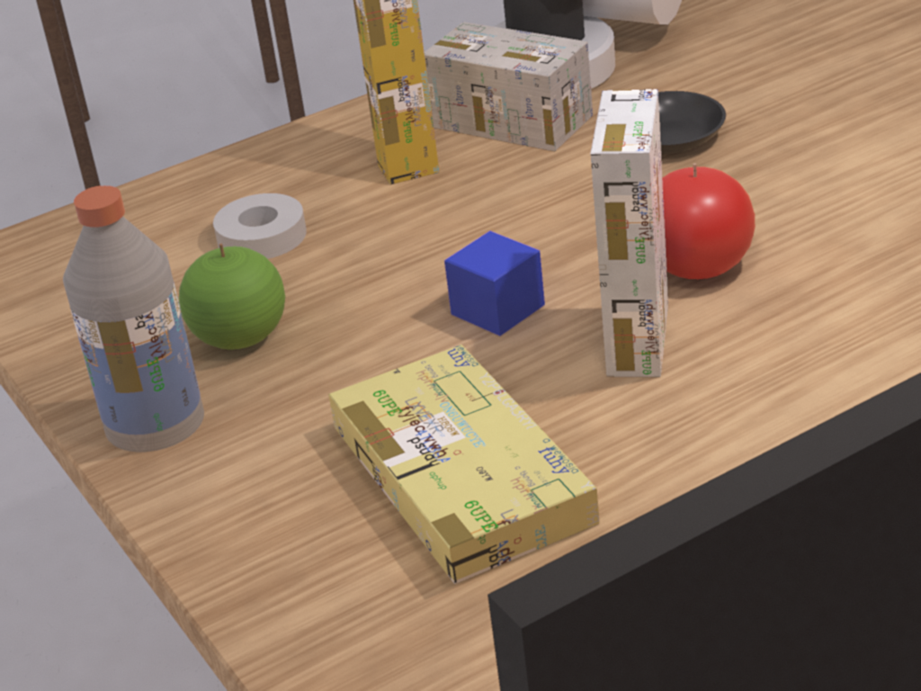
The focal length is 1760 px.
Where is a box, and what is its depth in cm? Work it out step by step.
Pixel: (463, 462)
Opposite edges: (397, 509), (524, 412)
Span in pixels = √((524 − 397)² + (509 − 412)²) = 160 px
Physical span ≈ 10.5 cm
Distance from the camera = focal length × physical span / span in pixels = 1760 × 10.5 / 160 = 115.5 cm
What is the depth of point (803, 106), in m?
1.496
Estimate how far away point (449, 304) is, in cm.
130.3
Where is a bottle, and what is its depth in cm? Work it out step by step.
Pixel: (130, 328)
Opposite edges: (95, 187), (160, 449)
Span in pixels = √((160 − 95)² + (449 − 187)²) = 270 px
Physical span ≈ 18.6 cm
Distance from the camera = focal length × physical span / span in pixels = 1760 × 18.6 / 270 = 121.2 cm
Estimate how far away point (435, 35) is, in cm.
360.6
